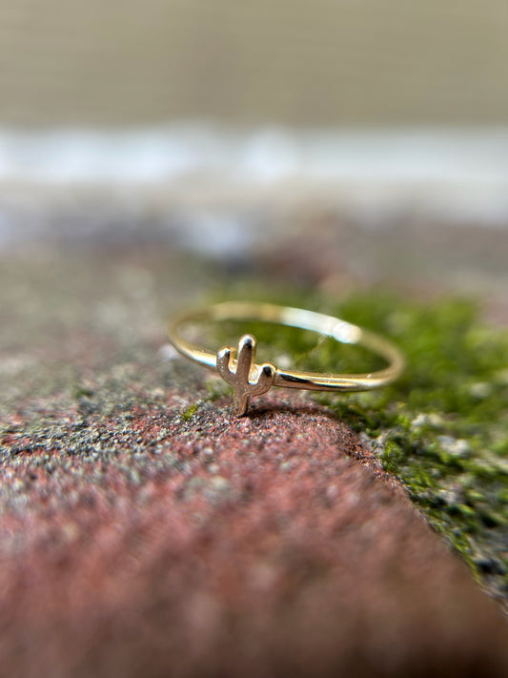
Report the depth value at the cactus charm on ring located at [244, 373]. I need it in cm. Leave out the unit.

6.6

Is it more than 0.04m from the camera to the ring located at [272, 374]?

yep

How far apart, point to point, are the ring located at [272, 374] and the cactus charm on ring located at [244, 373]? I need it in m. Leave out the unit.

0.002

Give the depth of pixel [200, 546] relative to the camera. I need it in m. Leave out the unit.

0.052

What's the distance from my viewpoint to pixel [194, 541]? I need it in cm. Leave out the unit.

5.2

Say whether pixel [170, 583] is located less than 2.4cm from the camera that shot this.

nope

